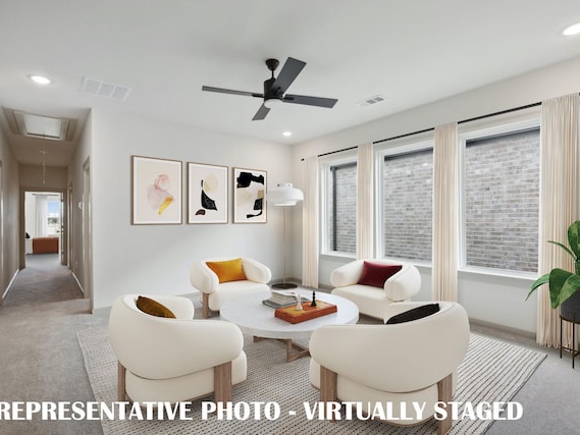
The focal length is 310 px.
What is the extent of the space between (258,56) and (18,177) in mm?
8271

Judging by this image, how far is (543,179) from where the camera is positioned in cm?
327

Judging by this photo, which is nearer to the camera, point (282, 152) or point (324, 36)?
point (324, 36)

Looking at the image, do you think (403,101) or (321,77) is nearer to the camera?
(321,77)

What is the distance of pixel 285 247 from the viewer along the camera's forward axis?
635 centimetres

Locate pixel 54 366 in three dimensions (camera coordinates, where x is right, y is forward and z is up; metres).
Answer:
(-2.12, 2.71, -1.34)

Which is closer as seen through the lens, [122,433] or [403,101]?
[122,433]

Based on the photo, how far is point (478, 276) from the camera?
3759 mm

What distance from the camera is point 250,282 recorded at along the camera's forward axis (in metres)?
4.31

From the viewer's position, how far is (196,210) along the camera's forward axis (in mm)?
5101

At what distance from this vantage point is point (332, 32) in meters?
2.59

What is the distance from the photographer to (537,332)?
3.26m

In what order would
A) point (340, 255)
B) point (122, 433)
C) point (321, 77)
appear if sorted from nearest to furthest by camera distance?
point (122, 433), point (321, 77), point (340, 255)

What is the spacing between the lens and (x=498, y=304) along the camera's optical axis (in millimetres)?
3609

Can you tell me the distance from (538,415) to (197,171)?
4876 millimetres

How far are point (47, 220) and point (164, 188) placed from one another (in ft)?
39.5

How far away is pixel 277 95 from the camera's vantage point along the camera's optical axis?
2.92m

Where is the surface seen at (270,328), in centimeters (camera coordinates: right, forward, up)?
(-15, 240, -87)

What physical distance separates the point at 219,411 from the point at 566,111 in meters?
4.11

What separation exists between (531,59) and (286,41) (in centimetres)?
245

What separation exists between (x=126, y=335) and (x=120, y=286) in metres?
2.88

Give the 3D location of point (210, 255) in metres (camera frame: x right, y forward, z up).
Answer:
(-1.39, 5.31, -0.66)

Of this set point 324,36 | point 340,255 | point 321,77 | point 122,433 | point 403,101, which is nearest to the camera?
point 122,433
